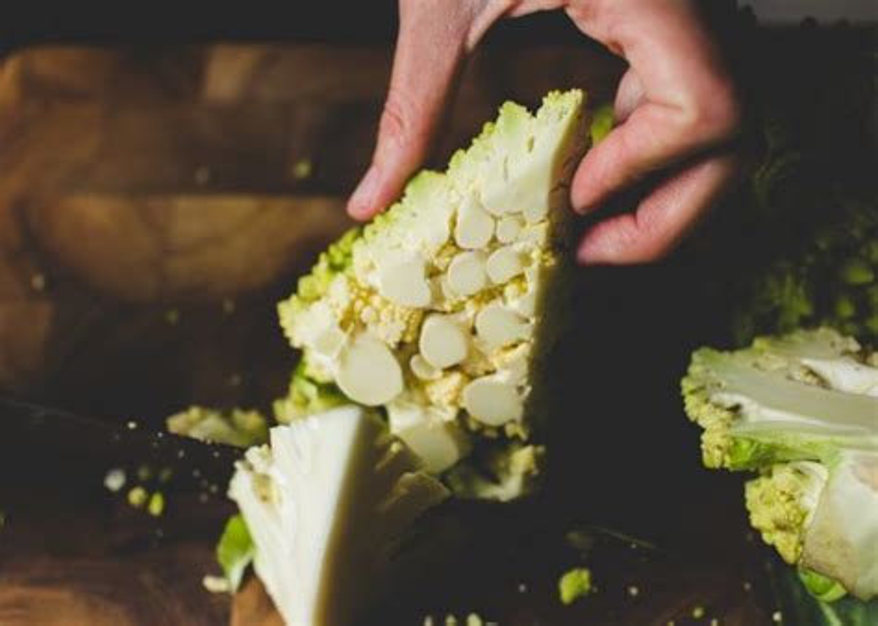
To fit around the cauliflower wedge seen at (451, 302), the fingers should spread 8 cm.
